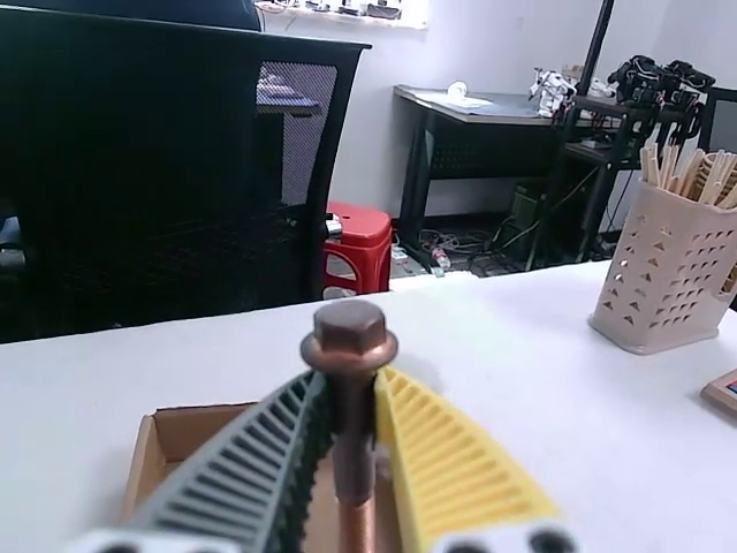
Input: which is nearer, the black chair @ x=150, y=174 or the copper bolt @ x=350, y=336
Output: the copper bolt
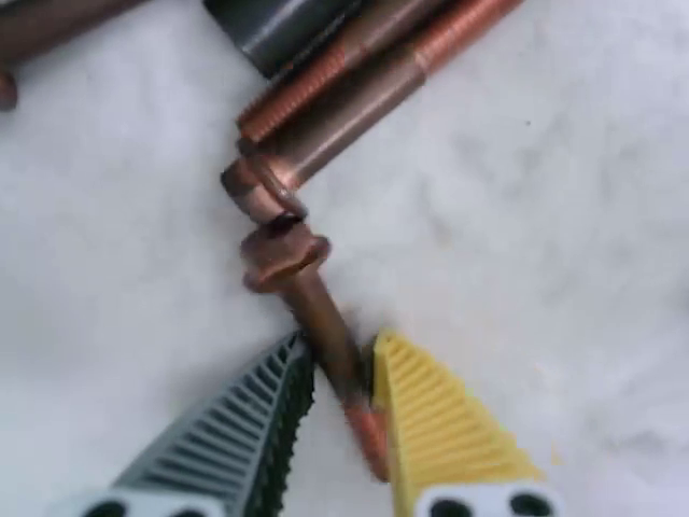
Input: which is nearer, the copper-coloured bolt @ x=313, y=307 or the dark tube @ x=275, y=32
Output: the dark tube
